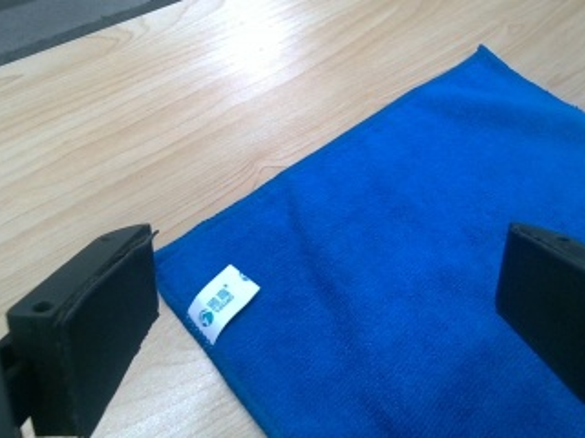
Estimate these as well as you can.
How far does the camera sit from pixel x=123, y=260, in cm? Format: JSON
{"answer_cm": 7.8}
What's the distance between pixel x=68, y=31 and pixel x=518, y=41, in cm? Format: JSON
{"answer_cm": 126.1}
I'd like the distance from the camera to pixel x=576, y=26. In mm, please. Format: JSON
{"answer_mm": 345}
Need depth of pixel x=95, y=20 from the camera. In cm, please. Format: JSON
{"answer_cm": 119.1}
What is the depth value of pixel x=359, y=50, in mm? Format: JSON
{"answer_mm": 304}
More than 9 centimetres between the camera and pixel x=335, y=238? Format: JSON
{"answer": true}
